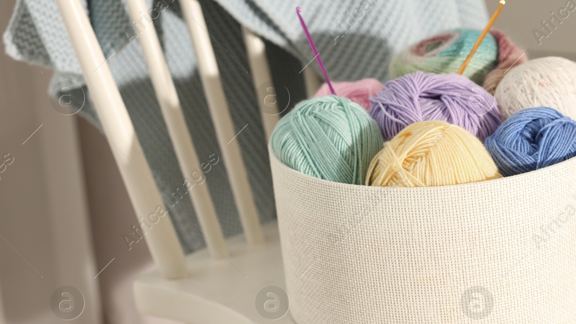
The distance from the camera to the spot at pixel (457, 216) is 84.1 centimetres.
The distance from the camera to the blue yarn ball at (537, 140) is 88.7 centimetres.
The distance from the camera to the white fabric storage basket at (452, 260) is 85.1 centimetres.
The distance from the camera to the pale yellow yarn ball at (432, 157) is 85.8 centimetres.
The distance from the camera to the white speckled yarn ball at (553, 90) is 93.3 centimetres.
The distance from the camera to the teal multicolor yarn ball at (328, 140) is 89.2 centimetres.
